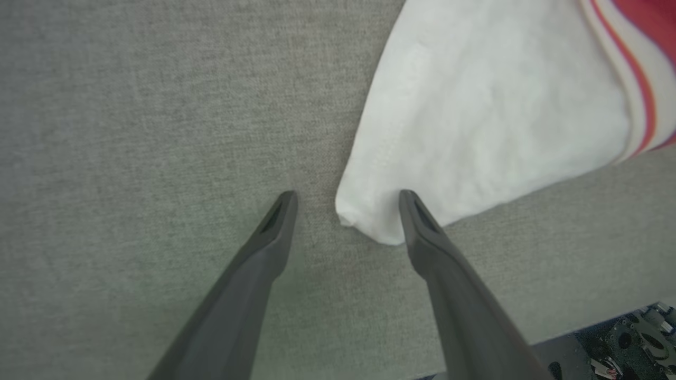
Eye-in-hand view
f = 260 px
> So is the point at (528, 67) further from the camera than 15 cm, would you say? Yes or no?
No.
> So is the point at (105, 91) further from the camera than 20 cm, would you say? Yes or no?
No.
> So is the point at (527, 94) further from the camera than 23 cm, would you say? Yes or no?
No.
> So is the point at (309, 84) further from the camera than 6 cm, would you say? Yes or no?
Yes.
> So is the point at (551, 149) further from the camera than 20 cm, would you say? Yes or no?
No.
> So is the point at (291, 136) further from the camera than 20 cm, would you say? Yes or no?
No.
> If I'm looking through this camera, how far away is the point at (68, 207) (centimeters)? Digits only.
9.3
